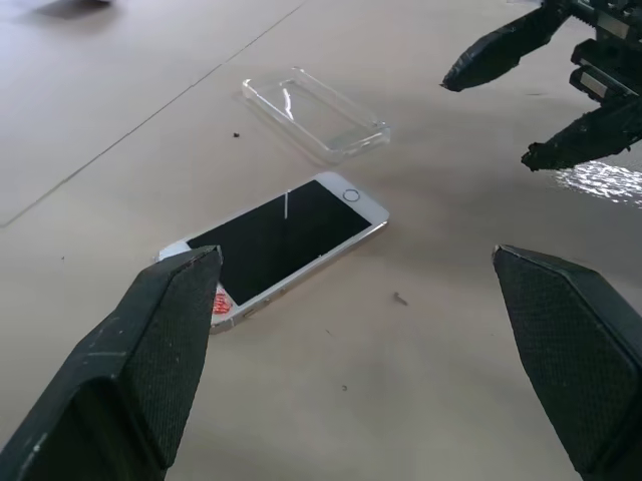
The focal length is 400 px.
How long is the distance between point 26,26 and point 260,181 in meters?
0.346

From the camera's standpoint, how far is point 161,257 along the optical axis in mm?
193

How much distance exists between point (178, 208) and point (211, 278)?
5.49 inches

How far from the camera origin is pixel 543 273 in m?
0.079

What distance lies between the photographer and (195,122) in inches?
11.23

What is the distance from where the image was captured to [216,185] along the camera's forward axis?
0.778 ft

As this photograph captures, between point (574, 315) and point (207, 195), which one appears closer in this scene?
point (574, 315)

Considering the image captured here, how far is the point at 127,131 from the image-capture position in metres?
0.274

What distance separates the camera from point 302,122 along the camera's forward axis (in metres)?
0.291

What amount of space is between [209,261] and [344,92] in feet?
0.872

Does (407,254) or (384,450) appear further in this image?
(407,254)

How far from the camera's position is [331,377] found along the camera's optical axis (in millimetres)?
159

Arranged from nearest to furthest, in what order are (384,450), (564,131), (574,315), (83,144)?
(574,315) < (384,450) < (564,131) < (83,144)

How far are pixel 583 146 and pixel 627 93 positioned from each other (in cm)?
3.3

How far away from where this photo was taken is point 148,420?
0.062 meters

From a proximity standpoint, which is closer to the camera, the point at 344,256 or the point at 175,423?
the point at 175,423

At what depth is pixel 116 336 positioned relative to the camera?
6.1 cm

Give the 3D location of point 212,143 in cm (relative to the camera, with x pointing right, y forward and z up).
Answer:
(-7.4, 26.9, 6.7)

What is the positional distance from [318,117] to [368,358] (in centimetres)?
19.3

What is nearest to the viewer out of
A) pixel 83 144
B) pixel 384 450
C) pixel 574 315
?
pixel 574 315

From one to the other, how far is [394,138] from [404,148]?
1.3 cm

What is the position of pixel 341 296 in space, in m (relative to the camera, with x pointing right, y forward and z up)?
(0.010, 0.188, -0.026)

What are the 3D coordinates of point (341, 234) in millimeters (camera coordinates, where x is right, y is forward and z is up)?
(11, 213, 4)
